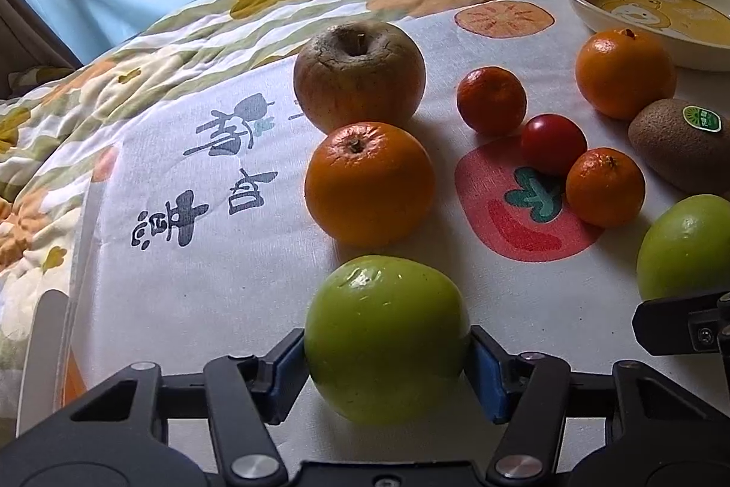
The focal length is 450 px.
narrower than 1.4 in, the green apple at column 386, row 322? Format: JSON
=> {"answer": false}
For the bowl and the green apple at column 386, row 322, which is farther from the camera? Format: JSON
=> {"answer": "bowl"}
